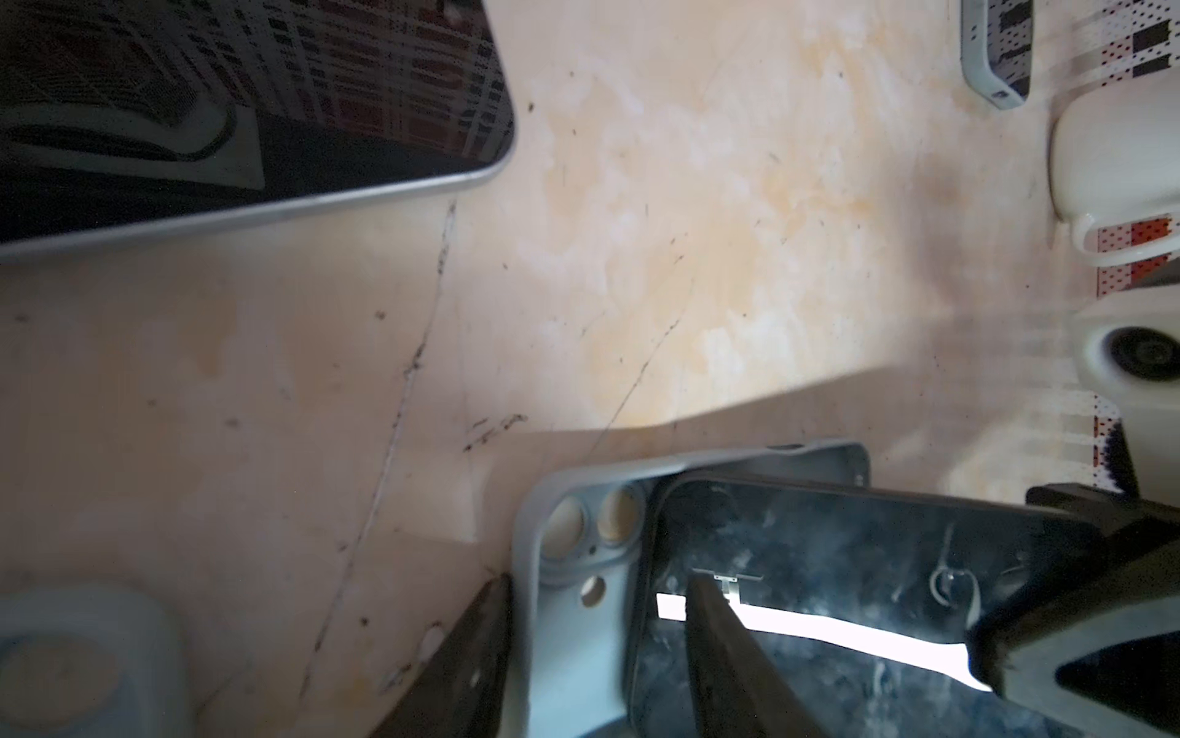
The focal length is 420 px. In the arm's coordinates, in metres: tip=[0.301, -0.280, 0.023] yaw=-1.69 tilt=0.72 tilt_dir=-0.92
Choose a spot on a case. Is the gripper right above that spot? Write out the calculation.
Case: at (575, 639)
Where the gripper would land: (575, 586)
Error right in the picture ≈ -0.001 m
Error up in the picture ≈ -0.012 m
Picture right, in the arm's axes = (cos(yaw), sin(yaw)) = (cos(-1.69), sin(-1.69)) = (-0.119, -0.993)
Picture up, in the arm's axes = (-sin(yaw), cos(yaw)) = (0.993, -0.119)
Move = error right · picture right + error up · picture up = -0.001 · (-0.119, -0.993) + (-0.012) · (0.993, -0.119) = (-0.012, 0.002) m
Target = tip + move = (0.301, -0.280) + (-0.012, 0.002) = (0.289, -0.278) m
Distance to move = √((-0.012)² + 0.002²) = 0.012 m
Lined up (within 0.02 m)? 0.012 < 0.02, so yes
